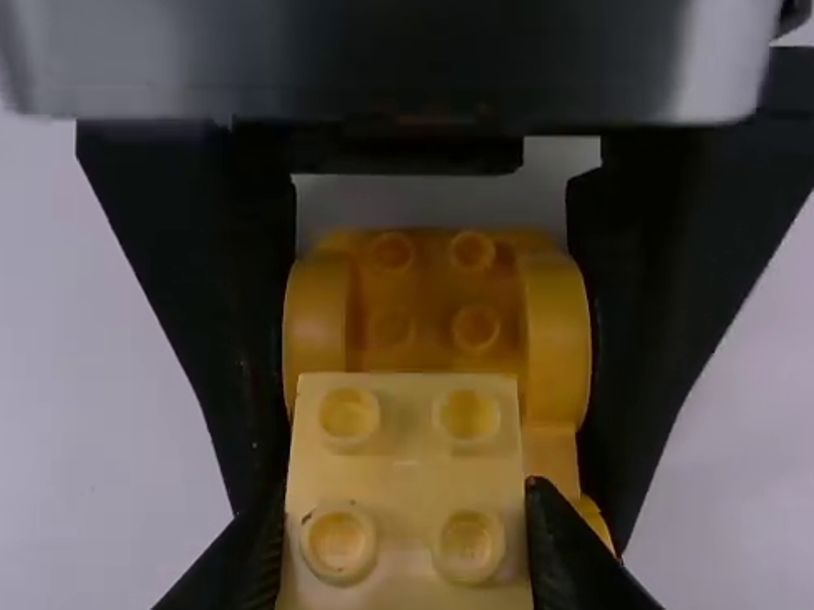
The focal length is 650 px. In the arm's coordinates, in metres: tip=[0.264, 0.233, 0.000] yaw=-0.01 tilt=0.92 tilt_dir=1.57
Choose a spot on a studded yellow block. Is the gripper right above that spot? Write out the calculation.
Studded yellow block: at (405, 567)
Spot straight below the gripper: (402, 519)
Offset right in the image ≈ 0.001 m
Offset up in the image ≈ -0.007 m
Image right, in the arm's axes = (cos(yaw), sin(yaw)) = (cos(-0.01), sin(-0.01)) = (1.000, -0.010)
Image up, in the arm's axes = (-sin(yaw), cos(yaw)) = (0.010, 1.000)
Move = offset right × image right + offset up × image up = 0.001 × (1.000, -0.010) + (-0.007) × (0.010, 1.000) = (0.001, -0.007) m
Target = tip + move = (0.264, 0.233) + (0.001, -0.007) = (0.265, 0.226) m
Distance to move = √(0.001² + (-0.007)²) = 0.007 m
Lined up (within 0.02 m)? 0.007 < 0.02, so yes
